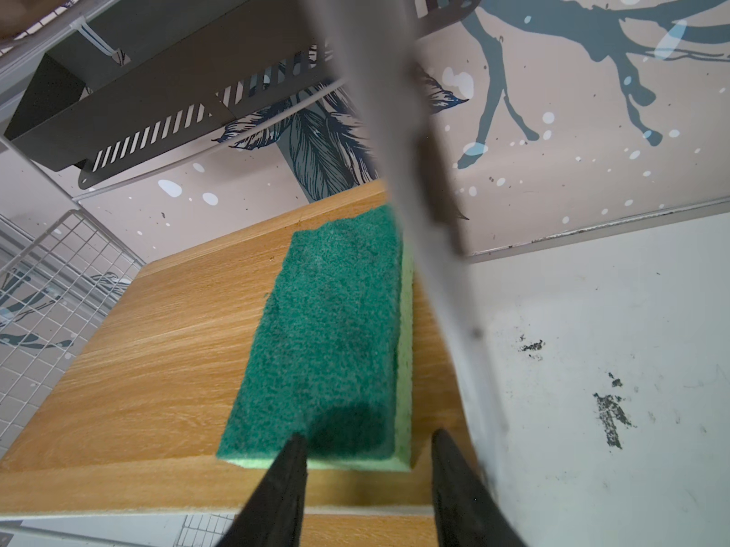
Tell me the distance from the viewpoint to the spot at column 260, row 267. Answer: Approx. 21.7 centimetres.
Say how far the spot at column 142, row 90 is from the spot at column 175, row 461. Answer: Approx. 23.4 centimetres.
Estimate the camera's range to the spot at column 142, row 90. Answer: Approx. 22.4 centimetres.
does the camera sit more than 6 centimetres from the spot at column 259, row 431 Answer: Yes.
